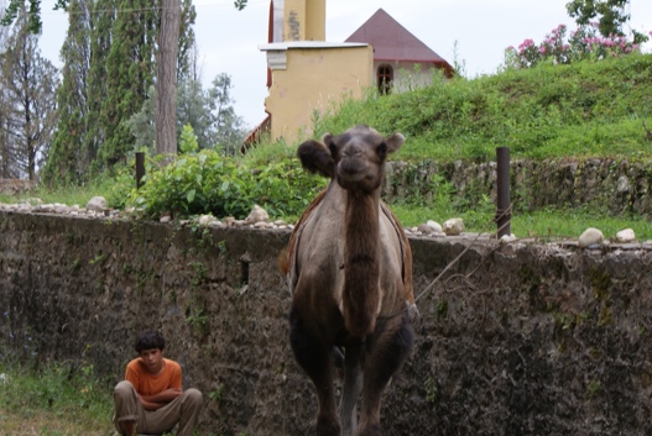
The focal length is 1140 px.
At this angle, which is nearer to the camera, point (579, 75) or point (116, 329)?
point (116, 329)

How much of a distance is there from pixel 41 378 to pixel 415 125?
18.6 feet

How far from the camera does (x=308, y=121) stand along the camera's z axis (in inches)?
783

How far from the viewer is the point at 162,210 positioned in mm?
11151

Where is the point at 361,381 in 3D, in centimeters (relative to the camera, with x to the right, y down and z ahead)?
(22, 100, 704)

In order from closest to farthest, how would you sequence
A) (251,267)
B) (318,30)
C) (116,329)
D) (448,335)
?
(448,335), (251,267), (116,329), (318,30)

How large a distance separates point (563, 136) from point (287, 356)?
506 cm

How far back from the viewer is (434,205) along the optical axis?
12361mm

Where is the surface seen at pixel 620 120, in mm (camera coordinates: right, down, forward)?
(3374, -1120, 12960)

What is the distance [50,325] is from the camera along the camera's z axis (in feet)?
43.2

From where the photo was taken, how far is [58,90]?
45.4m

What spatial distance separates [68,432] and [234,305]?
1970 millimetres

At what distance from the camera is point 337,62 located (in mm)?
21026

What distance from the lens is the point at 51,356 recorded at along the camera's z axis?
1308cm

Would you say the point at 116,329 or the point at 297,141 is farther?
the point at 297,141

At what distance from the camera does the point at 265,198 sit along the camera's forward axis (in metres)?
11.3

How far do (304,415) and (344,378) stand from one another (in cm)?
183

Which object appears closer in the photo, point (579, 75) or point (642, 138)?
point (642, 138)

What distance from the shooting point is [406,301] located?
21.2 ft

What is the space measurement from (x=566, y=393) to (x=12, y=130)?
1763 inches

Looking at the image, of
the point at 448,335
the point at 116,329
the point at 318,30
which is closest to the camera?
the point at 448,335

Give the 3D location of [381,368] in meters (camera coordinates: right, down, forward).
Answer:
(0.30, 0.82, 6.23)

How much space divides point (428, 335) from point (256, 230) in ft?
7.73
